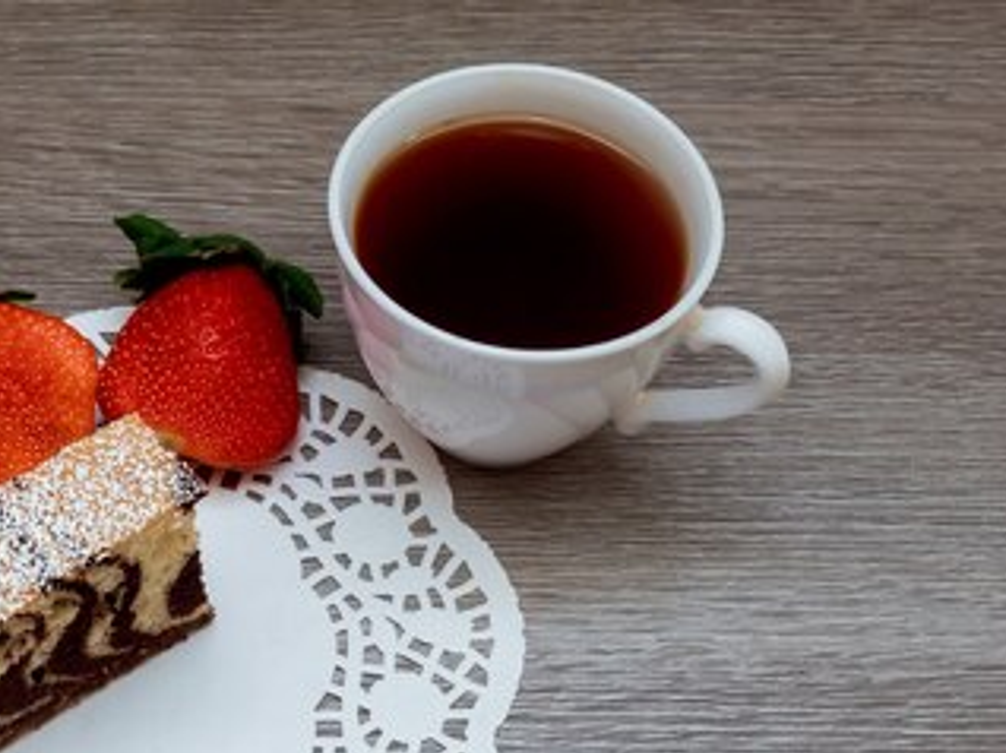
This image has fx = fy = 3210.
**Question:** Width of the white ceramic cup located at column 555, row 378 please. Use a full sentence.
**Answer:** The breadth of the white ceramic cup located at column 555, row 378 is about 0.080 metres.

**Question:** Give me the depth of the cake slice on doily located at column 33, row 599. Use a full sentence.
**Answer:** The camera's distance to the cake slice on doily located at column 33, row 599 comes out to 0.618 metres.

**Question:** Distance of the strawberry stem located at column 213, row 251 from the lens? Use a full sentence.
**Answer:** The camera is separated from the strawberry stem located at column 213, row 251 by 0.673 metres.

